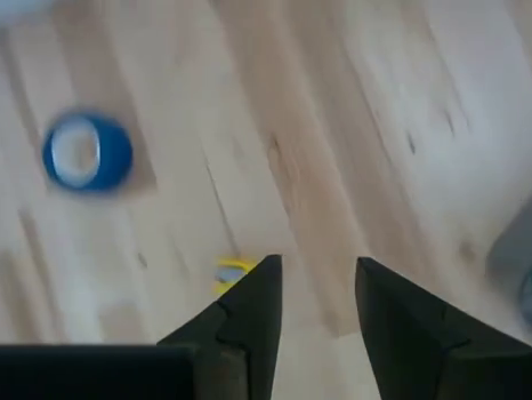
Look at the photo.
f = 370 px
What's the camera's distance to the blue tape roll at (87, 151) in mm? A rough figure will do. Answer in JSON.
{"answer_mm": 275}
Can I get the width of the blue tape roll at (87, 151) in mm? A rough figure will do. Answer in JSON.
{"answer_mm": 69}
